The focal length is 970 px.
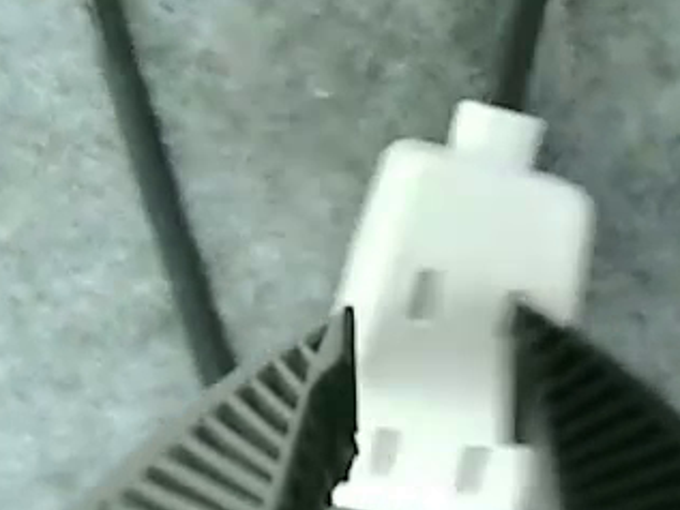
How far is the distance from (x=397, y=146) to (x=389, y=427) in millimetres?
36

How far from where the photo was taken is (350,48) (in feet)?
0.469

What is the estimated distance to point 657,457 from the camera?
3.78 inches

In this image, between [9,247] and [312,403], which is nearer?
[312,403]

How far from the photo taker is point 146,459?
0.327ft

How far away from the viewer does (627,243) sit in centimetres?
14.0

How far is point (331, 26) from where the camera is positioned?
0.143 m

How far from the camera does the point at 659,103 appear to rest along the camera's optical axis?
13.5cm

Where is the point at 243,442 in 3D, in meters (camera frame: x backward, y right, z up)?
(-0.101, -0.010, -0.019)

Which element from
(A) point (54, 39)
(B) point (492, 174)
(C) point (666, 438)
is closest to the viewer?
(C) point (666, 438)

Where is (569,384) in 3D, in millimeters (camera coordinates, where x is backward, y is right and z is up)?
(-108, 26, -15)

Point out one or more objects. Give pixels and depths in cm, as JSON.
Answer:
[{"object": "white outlet socket", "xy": [464, 234], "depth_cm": 12.2}]

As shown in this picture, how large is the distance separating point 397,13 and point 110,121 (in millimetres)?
48

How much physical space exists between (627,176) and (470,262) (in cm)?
3.3

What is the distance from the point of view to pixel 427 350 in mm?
122

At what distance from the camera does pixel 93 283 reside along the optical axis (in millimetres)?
159

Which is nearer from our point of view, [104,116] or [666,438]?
[666,438]
